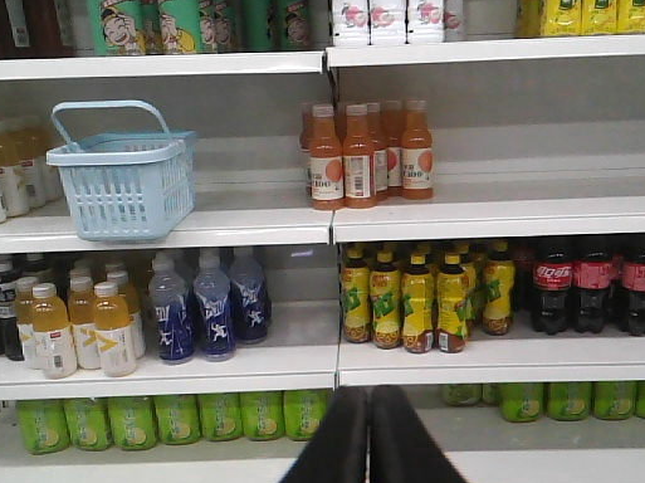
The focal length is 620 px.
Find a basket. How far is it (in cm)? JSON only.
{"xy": [128, 183], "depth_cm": 101.7}
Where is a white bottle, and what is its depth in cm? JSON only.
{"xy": [387, 23], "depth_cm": 107.6}
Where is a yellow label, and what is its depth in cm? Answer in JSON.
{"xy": [591, 27], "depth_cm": 107.8}
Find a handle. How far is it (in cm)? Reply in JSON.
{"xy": [67, 105], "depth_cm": 99.8}
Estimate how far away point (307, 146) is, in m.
1.296
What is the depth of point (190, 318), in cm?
127.9
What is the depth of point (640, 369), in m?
1.204
